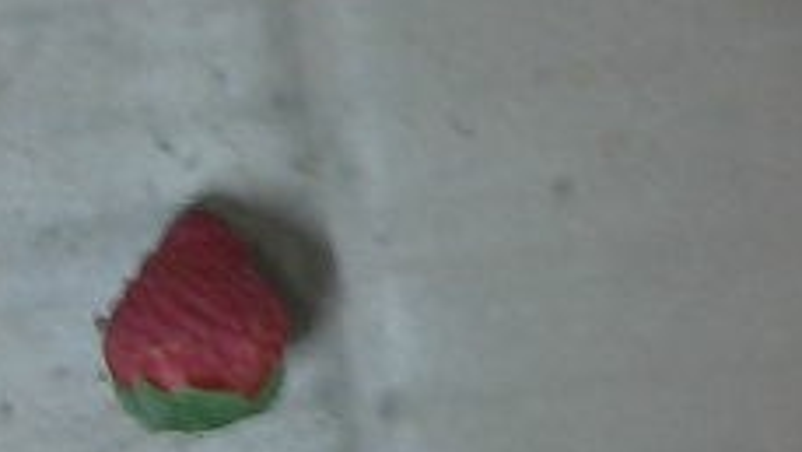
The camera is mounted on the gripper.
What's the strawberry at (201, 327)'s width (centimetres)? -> The estimated width of the strawberry at (201, 327) is 3.1 centimetres.
